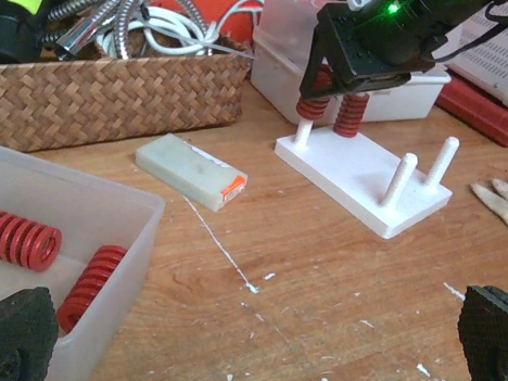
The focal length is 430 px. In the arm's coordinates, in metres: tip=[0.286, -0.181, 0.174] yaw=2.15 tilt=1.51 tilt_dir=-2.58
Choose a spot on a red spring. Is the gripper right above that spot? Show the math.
Red spring: pixel (15, 240)
Where the gripper would land: below the image
Gap right in the image ≈ -0.129 m
Gap up in the image ≈ 0.136 m
Image right, in the arm's axes = (cos(yaw), sin(yaw)) = (cos(2.15), sin(2.15)) = (-0.547, 0.837)
Image up, in the arm's axes = (-sin(yaw), cos(yaw)) = (-0.837, -0.547)
Move = gap right * image right + gap up * image up = -0.129 * (-0.547, 0.837) + 0.136 * (-0.837, -0.547) = (-0.043, -0.182) m
Target = tip + move = (0.286, -0.181) + (-0.043, -0.182) = (0.243, -0.363) m
Distance to move = sqrt((-0.043)^2 + (-0.182)^2) = 0.187 m
Lined up (within 0.02 m)? 0.187 >= 0.02, so no
